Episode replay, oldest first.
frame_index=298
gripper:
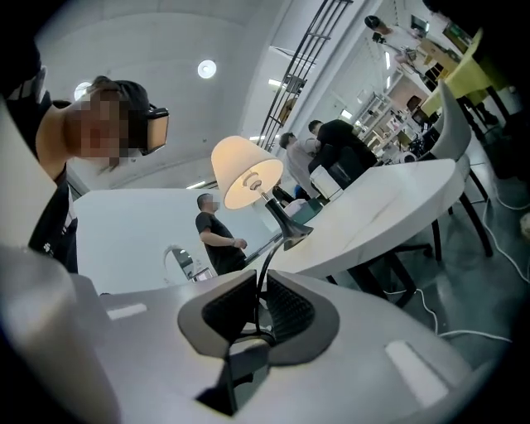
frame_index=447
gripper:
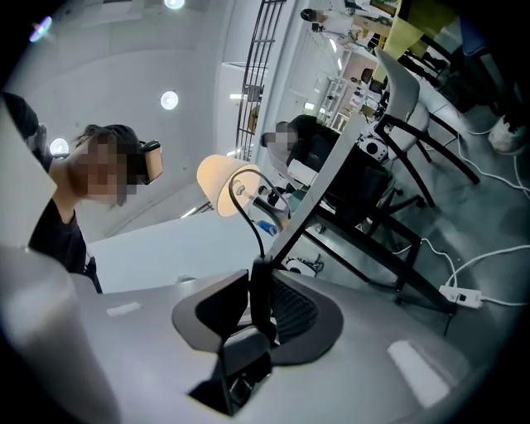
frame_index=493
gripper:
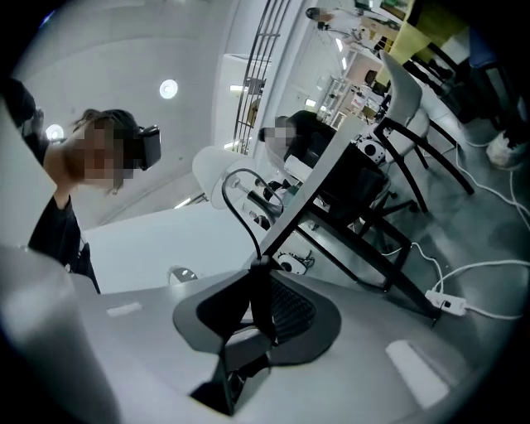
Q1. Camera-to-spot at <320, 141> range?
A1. 3.3 ft.

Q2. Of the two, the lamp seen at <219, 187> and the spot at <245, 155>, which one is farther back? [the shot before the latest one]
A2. The spot at <245, 155>.

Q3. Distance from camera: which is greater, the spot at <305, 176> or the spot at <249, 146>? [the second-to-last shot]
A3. The spot at <249, 146>.

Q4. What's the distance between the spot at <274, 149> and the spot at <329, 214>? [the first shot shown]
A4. 12.5 ft.

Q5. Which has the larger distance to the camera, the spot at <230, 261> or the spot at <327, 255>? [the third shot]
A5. The spot at <230, 261>.

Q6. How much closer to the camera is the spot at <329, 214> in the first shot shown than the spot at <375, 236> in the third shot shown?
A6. 1.6 ft.

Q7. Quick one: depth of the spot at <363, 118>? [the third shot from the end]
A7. 6.0 ft.

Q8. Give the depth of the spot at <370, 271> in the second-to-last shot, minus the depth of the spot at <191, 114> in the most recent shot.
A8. -8.5 ft.

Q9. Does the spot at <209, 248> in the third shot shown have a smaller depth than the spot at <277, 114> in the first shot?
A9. Yes.

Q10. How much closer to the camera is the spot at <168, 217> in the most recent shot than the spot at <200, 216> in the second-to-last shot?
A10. 1.3 ft.

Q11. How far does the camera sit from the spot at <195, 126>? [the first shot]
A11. 12.0 ft.

